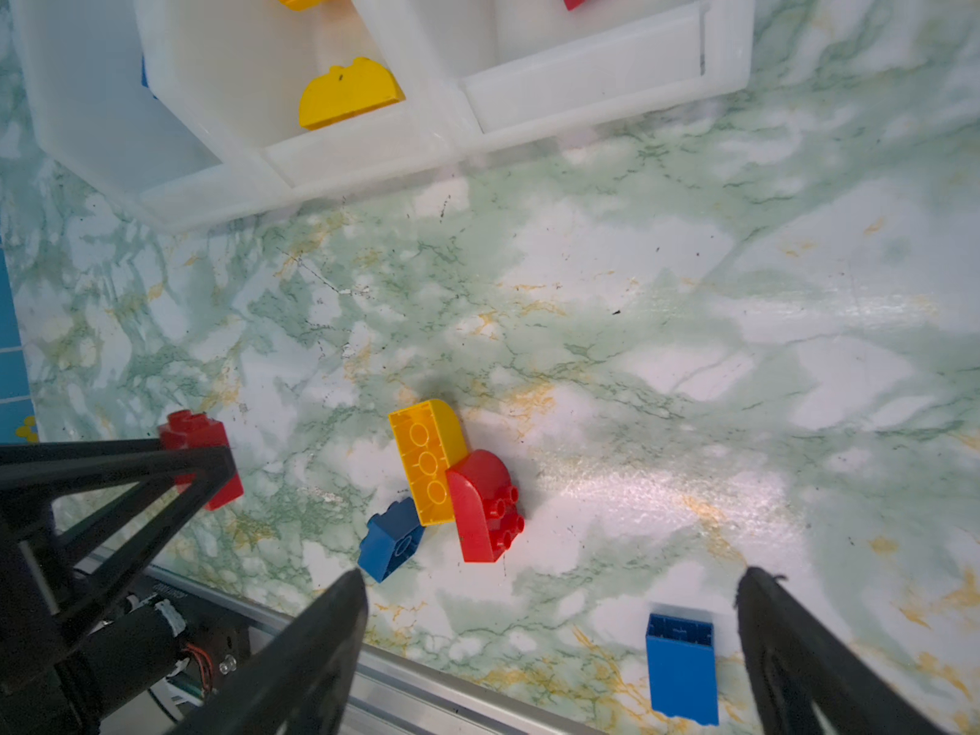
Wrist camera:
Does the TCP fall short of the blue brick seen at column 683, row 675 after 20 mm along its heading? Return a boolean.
true
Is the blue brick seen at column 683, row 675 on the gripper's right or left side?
right
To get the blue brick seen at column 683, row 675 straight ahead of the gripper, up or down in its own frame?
down
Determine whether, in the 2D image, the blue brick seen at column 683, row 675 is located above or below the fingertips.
below
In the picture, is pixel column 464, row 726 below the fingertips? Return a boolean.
true
